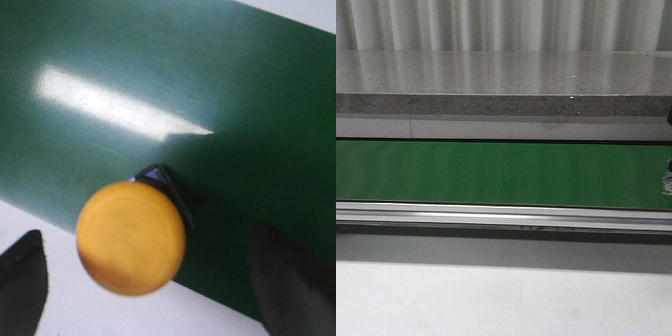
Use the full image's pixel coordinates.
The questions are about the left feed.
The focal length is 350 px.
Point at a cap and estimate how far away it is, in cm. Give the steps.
Position in the image: (130, 235)
Endpoints: (111, 184), (160, 287)
Apparent size = sqrt((160 - 111)^2 + (287 - 184)^2) = 114 px
Actual size ≈ 3.5 cm
Distance from the camera = focal length * actual size / apparent size = 350 * 3.5 / 114 = 10.7 cm
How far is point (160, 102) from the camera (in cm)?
19.0
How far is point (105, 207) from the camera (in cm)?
10.9
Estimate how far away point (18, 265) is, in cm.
9.1
